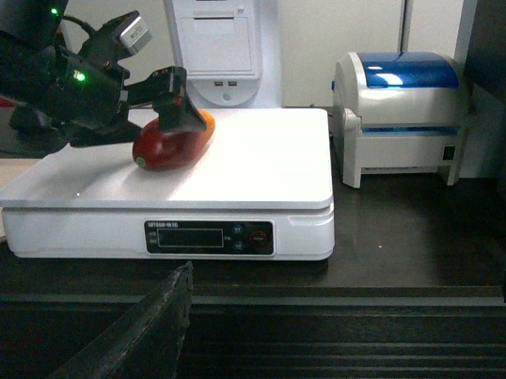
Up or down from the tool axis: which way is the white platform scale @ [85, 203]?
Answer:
Shift down.
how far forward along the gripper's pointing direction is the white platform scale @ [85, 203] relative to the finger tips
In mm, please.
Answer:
About 240 millimeters along the axis.
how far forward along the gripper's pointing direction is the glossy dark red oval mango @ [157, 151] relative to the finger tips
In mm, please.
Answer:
About 277 millimeters along the axis.
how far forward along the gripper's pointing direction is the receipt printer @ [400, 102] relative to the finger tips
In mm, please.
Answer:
About 417 millimeters along the axis.
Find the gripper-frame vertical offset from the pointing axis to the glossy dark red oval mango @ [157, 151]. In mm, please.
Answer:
Go 89 millimeters down.
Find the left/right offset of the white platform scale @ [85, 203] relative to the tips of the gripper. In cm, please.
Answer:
23.5 centimeters to the left, approximately.
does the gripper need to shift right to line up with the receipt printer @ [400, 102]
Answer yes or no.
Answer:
Yes
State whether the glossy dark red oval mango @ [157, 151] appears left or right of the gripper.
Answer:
That's left.
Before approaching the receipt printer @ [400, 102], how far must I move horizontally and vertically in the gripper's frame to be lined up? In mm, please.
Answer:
It's 105 millimeters to the right and 80 millimeters down in the gripper's frame.
